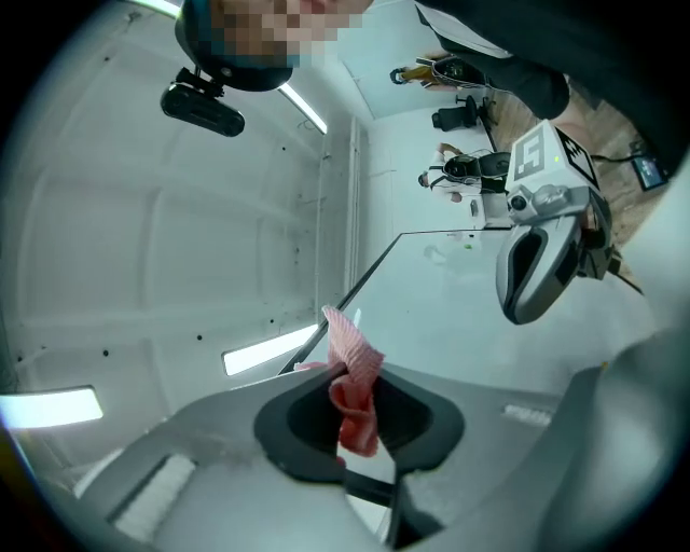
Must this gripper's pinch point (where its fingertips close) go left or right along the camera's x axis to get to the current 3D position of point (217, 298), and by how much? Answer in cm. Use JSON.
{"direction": "left", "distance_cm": 162.9}

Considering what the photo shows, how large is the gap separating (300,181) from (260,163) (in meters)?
0.901

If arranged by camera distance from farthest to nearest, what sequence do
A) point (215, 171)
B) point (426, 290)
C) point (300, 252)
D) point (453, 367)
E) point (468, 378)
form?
point (300, 252) > point (215, 171) > point (426, 290) > point (453, 367) > point (468, 378)

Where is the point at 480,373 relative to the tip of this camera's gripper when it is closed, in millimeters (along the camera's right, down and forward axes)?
(154, 64, 42)

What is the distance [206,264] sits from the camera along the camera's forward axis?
1567 mm

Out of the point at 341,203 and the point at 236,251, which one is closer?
the point at 236,251

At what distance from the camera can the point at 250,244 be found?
212.6 cm

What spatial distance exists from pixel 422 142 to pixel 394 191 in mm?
1194

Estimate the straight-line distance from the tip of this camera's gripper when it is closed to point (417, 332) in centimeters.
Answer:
17.8

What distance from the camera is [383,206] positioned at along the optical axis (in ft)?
9.569

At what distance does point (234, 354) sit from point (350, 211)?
97.94 inches

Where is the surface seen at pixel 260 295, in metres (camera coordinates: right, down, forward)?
(-1.327, 0.250, 2.238)

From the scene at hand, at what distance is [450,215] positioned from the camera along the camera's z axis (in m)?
2.372

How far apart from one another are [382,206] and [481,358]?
10.390ft

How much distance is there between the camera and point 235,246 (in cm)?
192.1

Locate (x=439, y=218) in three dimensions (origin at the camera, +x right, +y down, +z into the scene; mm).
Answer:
(1520, -1035, 2459)

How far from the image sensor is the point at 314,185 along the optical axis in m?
3.201

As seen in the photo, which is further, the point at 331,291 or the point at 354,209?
the point at 331,291

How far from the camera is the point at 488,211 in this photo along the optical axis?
165.0 centimetres

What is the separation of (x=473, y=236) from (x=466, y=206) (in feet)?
7.200

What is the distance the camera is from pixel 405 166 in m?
2.651

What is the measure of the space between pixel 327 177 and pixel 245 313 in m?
2.893

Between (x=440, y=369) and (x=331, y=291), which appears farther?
(x=331, y=291)

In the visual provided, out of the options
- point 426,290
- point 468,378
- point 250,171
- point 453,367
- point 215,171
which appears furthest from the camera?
point 250,171

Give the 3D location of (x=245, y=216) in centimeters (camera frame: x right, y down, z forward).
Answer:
(-149.0, -90.4, 200.7)

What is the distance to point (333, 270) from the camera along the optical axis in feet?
10.149

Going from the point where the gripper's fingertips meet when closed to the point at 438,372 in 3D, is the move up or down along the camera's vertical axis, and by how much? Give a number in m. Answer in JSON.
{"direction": "down", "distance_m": 0.065}
